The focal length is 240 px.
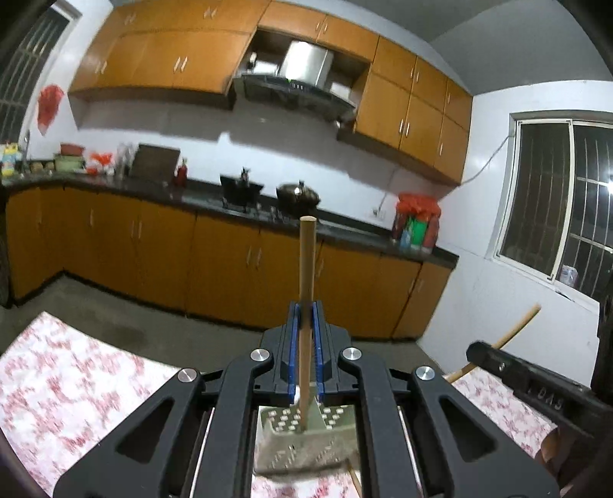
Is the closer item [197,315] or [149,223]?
[149,223]

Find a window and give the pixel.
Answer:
[556,199]

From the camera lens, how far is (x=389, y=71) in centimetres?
138.5

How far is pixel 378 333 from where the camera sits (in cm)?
173.6

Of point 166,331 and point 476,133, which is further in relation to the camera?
point 476,133

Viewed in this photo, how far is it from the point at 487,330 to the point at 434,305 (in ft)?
1.905

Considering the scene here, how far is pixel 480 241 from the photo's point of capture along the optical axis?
1492 mm

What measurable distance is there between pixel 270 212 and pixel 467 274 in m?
1.582

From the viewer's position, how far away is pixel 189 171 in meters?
1.665

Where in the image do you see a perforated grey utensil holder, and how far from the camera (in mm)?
(307,441), 175 mm

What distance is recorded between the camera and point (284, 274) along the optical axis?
1.441 metres

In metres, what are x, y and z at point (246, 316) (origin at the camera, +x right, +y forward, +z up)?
(-0.385, 1.475, -0.441)

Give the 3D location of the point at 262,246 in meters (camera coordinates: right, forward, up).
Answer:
(-0.251, 1.367, 0.014)

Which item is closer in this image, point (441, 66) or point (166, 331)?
point (166, 331)

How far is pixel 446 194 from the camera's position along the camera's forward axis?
1937 mm

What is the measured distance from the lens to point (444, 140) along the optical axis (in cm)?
162.3

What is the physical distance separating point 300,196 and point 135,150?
145.2 centimetres

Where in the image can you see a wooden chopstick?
(307, 264)

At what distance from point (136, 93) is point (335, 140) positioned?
68.69 inches

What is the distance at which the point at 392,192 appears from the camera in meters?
2.057
